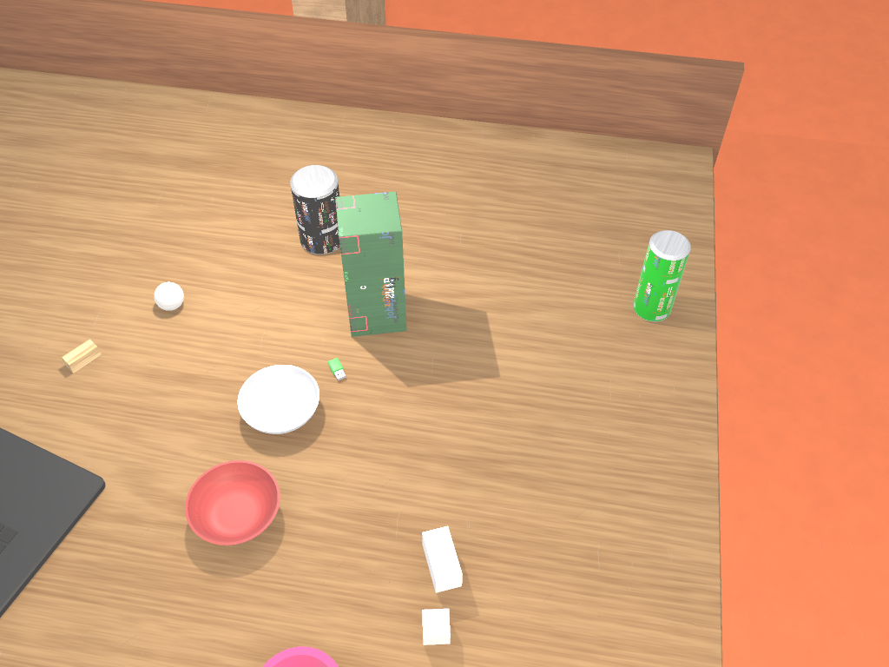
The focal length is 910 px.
What distance separates the cube seen at [436, 626] from the ball seen at [168, 296]? 587 mm
Checking: how far is the ball seen at [168, 296] from my camera right now? 1247 mm
I wonder if the cube seen at [436, 626] is further away from the camera than pixel [256, 425]. Reply YES or NO. NO
Depth reading at the bowl seen at [279, 399]? 1180 mm
what is distance of the block seen at [442, 559] to the camera 1013 mm
What's the depth to pixel [95, 498]? 1092 mm
